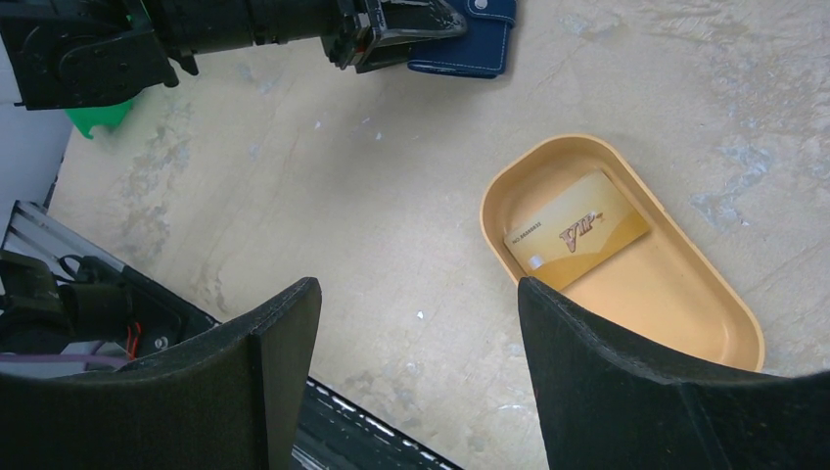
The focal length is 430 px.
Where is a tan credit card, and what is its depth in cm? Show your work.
Pixel: (589, 222)
Edge pixels: (523, 270), (624, 197)
Apparent size = √((624 − 523)² + (270 − 197)²) = 125 px
Actual size ≈ 8.6 cm
Distance from the camera = focal length × actual size ÷ apparent size = 430 × 8.6 ÷ 125 = 29.6 cm
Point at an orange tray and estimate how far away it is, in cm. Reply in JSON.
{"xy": [655, 289], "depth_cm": 28.5}
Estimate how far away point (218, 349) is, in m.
0.08
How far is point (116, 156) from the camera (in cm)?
54.0
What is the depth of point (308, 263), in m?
0.41
